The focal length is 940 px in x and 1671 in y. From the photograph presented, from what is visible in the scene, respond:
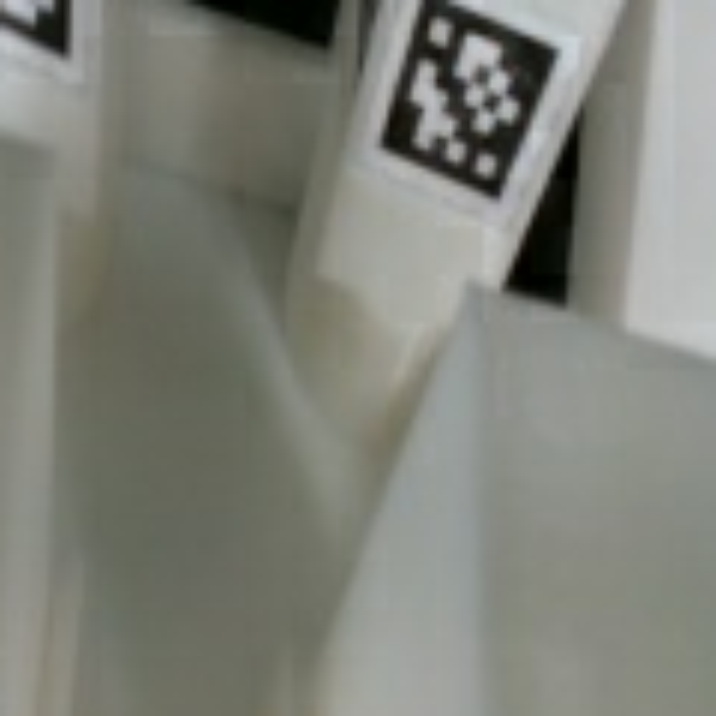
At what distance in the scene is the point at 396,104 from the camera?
14.5 centimetres

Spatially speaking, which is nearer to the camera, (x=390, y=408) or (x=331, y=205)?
(x=331, y=205)

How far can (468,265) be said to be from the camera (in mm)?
163

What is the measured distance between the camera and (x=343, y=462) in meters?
0.188

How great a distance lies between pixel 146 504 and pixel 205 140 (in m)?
0.044

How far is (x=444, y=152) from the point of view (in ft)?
0.490

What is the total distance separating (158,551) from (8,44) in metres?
0.059

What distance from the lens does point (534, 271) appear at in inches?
8.42

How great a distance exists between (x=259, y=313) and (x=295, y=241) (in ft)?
0.036

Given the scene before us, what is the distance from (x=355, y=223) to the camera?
162 millimetres

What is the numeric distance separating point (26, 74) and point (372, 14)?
5.5cm

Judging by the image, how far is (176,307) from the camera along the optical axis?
187 millimetres

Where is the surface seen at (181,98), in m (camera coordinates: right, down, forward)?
(-0.034, -0.029, 0.183)

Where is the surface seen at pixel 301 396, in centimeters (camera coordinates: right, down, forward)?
(-1.1, 0.4, 18.9)

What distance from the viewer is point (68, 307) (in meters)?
0.178

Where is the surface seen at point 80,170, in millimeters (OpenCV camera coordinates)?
(-48, -18, 158)

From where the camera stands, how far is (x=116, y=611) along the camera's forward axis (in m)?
0.168

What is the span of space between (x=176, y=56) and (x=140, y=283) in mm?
27

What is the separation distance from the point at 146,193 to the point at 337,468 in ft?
0.165
